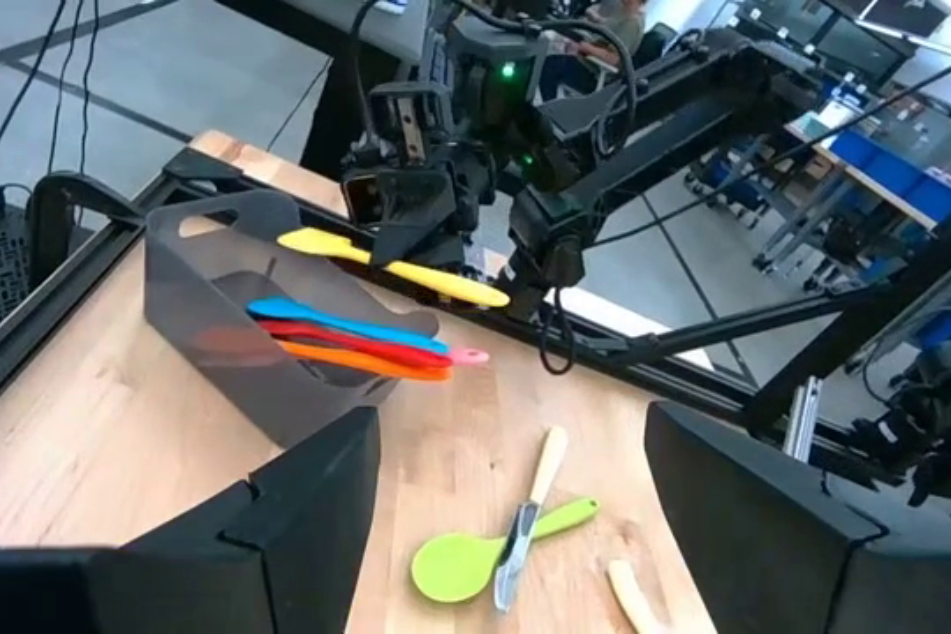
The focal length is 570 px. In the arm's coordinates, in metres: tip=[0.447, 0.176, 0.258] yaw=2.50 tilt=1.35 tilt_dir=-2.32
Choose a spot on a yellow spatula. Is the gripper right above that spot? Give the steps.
Yellow spatula: at (390, 266)
Going straight down, the gripper lands: below the image
Offset right in the image ≈ -0.006 m
Offset up in the image ≈ 0.252 m
Image right, in the arm's axes = (cos(yaw), sin(yaw)) = (cos(2.50), sin(2.50)) = (-0.801, 0.598)
Image up, in the arm's axes = (-sin(yaw), cos(yaw)) = (-0.598, -0.801)
Move = offset right * image right + offset up * image up = -0.006 * (-0.801, 0.598) + 0.252 * (-0.598, -0.801) = (-0.146, -0.205) m
New position = tip + move = (0.447, 0.176) + (-0.146, -0.205) = (0.301, -0.029) m
Distance to move = sqrt((-0.146)^2 + (-0.205)^2) = 0.252 m
Lined up (within 0.02 m)? 0.252 >= 0.02, so no
